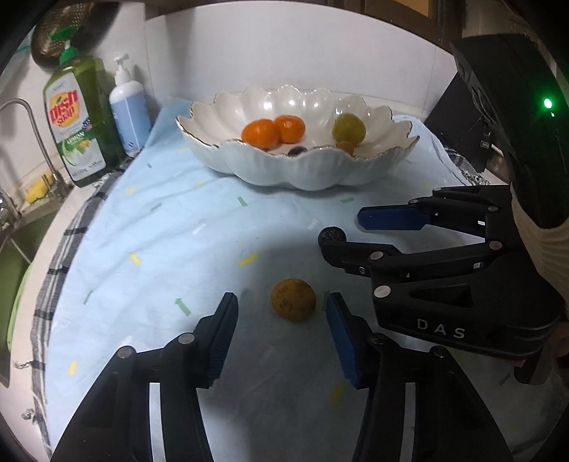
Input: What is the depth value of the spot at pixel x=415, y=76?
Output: The spot at pixel x=415, y=76 sits about 31.8 centimeters away.
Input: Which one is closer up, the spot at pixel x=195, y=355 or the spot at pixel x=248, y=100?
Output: The spot at pixel x=195, y=355 is nearer.
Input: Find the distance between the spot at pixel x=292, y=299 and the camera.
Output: It's about 12.4 centimeters away.
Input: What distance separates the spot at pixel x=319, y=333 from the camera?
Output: The depth is 12.6 centimeters.
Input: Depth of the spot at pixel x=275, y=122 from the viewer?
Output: I'd say 25.8 centimeters.
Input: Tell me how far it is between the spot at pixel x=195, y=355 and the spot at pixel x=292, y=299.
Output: 6.8 centimeters or so.
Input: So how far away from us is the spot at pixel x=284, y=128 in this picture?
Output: The spot at pixel x=284, y=128 sits about 25.6 centimeters away.
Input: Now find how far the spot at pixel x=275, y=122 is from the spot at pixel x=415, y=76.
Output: Close to 38.5 centimeters.
